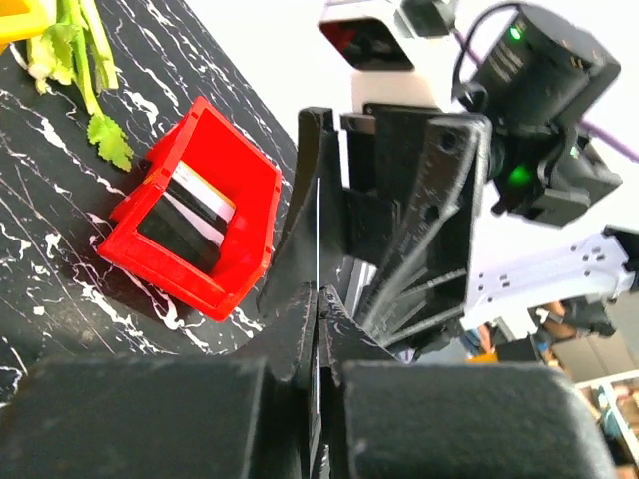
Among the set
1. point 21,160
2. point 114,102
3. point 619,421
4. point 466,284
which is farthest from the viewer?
point 619,421

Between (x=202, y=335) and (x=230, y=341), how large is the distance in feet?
0.108

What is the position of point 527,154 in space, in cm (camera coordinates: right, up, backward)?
(14.5, 6.3, -27.2)

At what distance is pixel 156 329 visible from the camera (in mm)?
324

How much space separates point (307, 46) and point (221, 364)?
0.714 m

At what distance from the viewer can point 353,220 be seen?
0.819ft

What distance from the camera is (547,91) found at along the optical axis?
8.73 inches

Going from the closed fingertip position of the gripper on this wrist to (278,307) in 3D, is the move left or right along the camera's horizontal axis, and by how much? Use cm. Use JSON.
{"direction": "left", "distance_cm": 2.3}

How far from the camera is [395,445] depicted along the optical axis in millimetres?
30

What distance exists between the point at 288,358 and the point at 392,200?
16.0 centimetres

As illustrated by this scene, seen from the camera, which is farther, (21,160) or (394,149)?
(21,160)

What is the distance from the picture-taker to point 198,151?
411mm

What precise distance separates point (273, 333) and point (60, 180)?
305 millimetres

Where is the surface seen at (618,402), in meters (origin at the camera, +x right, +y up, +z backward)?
(2.597, -1.393, -3.362)

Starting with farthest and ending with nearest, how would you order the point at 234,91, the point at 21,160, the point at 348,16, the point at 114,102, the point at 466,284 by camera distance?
the point at 234,91 → the point at 114,102 → the point at 21,160 → the point at 466,284 → the point at 348,16

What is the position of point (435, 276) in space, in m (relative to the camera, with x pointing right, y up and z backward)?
(0.060, -0.018, -0.202)

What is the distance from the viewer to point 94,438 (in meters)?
0.030

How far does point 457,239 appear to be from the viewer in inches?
7.76

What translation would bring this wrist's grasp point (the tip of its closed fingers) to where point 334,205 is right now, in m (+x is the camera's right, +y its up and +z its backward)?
(0.011, 0.043, -0.091)

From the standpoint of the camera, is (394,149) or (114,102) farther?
(114,102)

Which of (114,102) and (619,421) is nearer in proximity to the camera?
(114,102)

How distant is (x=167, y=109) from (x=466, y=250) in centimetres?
39.9

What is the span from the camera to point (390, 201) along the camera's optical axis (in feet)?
0.735

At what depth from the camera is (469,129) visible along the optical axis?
16.7 cm

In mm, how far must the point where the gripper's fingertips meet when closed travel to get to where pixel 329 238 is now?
98

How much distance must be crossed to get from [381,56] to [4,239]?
0.272 metres

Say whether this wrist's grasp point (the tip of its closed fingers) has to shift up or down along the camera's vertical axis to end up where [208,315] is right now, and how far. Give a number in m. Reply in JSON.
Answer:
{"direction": "down", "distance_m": 0.044}
